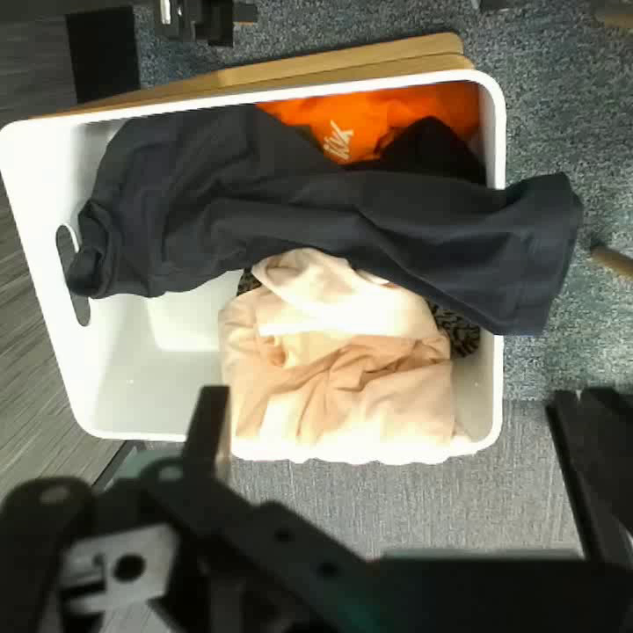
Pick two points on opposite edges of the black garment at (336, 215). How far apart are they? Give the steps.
True size: about 41.0 cm
Edge pixels: (91, 194), (577, 237)
Size in pixels = sqrt((577 - 91)^2 + (237 - 194)^2) = 488 px
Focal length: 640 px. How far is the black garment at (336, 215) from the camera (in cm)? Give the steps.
Depth = focal length * true size / size in pixels = 640 * 41.0 / 488 = 53.8 cm
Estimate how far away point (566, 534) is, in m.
1.570
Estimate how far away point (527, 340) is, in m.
1.380
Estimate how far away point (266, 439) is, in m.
0.566
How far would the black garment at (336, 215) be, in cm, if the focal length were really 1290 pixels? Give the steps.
Depth = focal length * true size / size in pixels = 1290 * 41.0 / 488 = 108.4 cm
